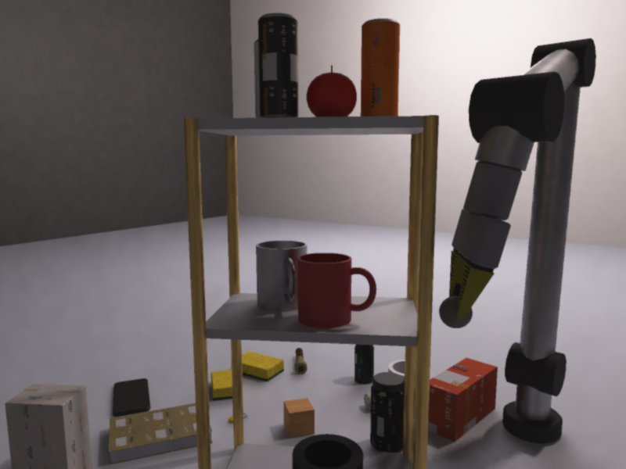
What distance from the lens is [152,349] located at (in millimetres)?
1384

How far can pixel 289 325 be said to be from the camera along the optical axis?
69.4cm

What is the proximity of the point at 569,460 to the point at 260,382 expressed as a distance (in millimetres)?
655

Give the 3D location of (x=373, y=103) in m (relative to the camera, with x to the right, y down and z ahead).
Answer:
(0.083, -0.180, 0.680)

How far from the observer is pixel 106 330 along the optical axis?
1542 millimetres

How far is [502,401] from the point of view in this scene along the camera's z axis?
3.565 ft

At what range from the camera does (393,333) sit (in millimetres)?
662

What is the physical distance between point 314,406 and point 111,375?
1.711 feet

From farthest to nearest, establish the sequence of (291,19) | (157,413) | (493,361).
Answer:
1. (493,361)
2. (157,413)
3. (291,19)

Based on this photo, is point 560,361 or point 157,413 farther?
point 157,413

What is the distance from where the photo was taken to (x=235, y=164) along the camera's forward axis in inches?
32.47

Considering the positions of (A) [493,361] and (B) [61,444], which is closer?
(B) [61,444]

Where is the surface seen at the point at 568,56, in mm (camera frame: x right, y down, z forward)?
(418, -291, 811)

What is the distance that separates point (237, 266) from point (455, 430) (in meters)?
0.510

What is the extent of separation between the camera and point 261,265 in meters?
0.759

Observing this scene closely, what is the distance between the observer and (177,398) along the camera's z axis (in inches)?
43.49

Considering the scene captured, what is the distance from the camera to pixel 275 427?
0.985m

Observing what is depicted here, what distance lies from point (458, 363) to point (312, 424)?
0.337 m

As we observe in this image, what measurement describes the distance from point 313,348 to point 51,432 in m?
0.751

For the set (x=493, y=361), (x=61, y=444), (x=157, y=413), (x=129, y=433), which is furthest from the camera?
(x=493, y=361)

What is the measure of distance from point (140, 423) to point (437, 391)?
57.3 cm

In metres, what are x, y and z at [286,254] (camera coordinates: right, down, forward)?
(-0.041, 0.030, 0.745)

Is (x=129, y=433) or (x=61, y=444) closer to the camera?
(x=61, y=444)
